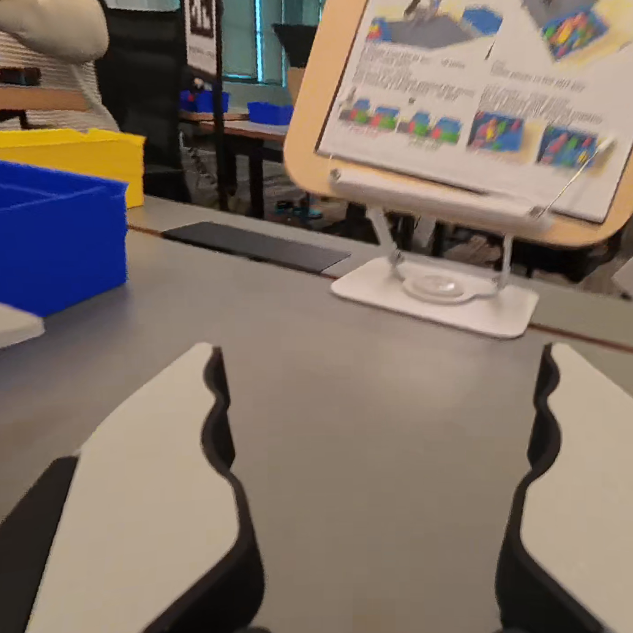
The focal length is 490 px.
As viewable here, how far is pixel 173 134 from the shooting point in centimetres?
162.0

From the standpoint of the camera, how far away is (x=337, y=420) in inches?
13.75

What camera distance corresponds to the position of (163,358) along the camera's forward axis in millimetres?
426

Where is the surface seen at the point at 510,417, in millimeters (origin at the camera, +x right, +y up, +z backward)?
(150, -81, -355)

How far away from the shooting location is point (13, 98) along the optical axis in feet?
2.816

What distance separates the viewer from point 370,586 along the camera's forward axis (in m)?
0.223

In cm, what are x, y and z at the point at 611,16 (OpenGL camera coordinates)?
(25.9, 25.5, -43.2)

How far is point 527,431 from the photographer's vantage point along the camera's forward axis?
340 millimetres

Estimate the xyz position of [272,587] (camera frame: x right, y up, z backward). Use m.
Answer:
(-0.020, -0.131, -0.224)

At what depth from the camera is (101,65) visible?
176.7 cm

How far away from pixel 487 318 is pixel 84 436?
1.289 ft

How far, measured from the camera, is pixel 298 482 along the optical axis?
28.9cm

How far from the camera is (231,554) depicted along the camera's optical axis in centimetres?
6.8
